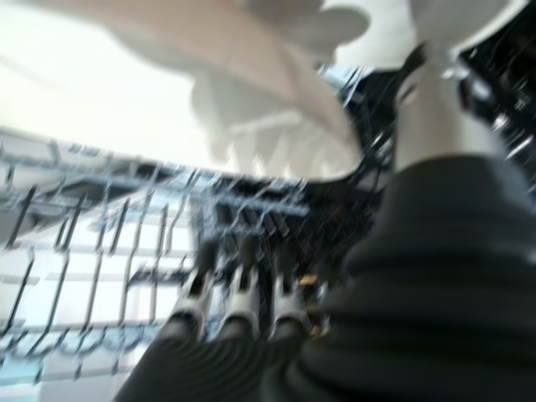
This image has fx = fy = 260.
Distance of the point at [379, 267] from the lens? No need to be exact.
54 mm.
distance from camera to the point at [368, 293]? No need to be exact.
51 mm.
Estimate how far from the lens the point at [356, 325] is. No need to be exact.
52 mm.
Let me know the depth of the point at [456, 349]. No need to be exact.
42 mm.
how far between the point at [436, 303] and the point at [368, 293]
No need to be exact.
11 mm.
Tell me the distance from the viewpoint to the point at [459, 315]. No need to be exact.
43 mm.
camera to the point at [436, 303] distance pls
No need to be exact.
44 mm.
